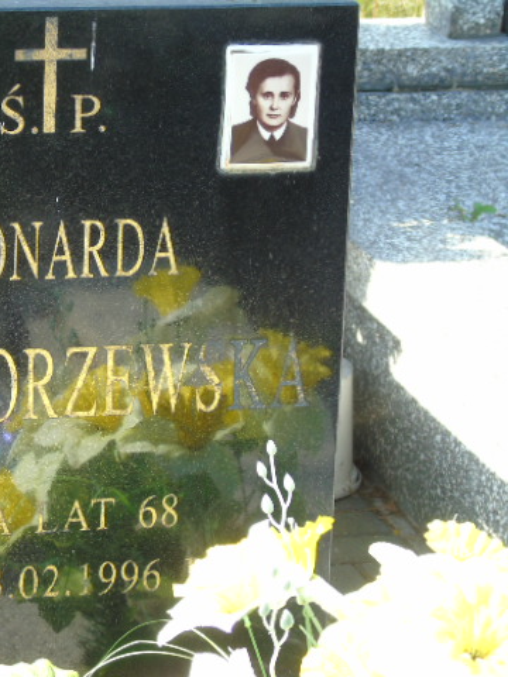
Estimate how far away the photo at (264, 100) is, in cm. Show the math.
Opposite edges: (270, 45), (270, 171)
True size ≈ 11.3 cm
Size in pixels = 171 - 45 = 126 px
Focal length ≈ 2810 px
Distance = focal length × true size / size in pixels = 2810 × 11.3 / 126 = 252.0 cm
